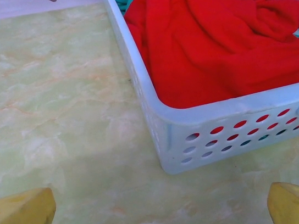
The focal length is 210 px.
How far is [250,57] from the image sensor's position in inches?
7.11

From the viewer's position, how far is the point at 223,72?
0.596 ft

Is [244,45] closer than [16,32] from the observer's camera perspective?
Yes

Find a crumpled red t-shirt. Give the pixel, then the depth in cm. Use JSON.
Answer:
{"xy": [221, 46], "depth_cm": 20.8}

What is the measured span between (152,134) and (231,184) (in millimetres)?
69

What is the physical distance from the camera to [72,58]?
0.266 meters

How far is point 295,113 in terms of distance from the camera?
132mm

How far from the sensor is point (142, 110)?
0.203 m

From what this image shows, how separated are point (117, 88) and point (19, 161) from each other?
0.109 metres

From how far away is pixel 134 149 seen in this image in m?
0.177

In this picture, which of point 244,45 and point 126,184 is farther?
point 244,45

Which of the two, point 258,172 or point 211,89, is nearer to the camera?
point 258,172

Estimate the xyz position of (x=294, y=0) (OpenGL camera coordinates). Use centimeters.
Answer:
(15.3, 11.7, -21.8)

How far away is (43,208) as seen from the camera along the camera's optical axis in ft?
0.290

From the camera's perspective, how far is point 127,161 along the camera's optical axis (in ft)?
0.560

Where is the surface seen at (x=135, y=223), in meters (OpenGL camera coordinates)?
(-0.009, -0.073, -0.141)

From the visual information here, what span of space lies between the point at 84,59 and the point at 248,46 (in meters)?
0.185

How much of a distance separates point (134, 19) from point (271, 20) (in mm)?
143
